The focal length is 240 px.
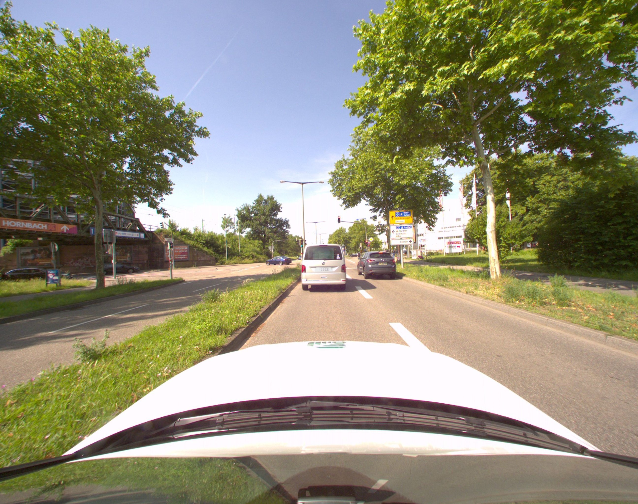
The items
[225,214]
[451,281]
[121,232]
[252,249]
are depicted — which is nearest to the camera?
[451,281]

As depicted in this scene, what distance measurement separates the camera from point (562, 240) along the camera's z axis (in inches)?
546

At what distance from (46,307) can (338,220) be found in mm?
24349

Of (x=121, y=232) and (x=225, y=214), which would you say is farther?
(x=225, y=214)

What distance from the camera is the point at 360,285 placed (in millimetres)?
11338

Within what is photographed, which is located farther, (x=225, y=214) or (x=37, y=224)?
(x=225, y=214)

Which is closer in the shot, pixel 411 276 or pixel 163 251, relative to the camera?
pixel 411 276

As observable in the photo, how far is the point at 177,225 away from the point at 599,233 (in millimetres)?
54467

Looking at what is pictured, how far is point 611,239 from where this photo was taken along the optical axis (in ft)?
35.1

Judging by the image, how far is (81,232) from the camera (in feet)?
99.1

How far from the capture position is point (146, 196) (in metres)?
16.6

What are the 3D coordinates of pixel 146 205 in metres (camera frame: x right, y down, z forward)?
(-11.78, -2.96, 15.89)

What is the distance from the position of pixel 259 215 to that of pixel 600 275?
72.8 metres

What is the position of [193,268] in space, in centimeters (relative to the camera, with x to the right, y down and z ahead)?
(-2025, 275, 3712)

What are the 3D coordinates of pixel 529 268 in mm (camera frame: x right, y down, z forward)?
(13064, 1124, 15125)

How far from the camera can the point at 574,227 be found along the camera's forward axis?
39.3 ft

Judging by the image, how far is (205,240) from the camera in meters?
48.4

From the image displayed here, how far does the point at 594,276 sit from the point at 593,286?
12.4 feet

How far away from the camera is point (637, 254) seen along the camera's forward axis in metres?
10.5

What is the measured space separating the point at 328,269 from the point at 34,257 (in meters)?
47.4

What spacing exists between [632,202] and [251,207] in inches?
2974

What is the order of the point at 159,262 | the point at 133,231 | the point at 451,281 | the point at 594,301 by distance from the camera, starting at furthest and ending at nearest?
the point at 159,262
the point at 133,231
the point at 451,281
the point at 594,301

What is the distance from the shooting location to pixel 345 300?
7821mm
